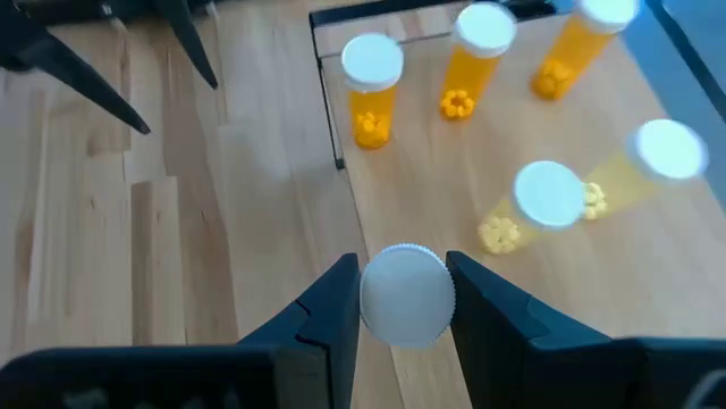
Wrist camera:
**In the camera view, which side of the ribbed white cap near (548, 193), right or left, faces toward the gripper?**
left

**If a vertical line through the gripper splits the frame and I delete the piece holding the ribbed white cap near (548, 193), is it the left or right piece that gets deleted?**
right

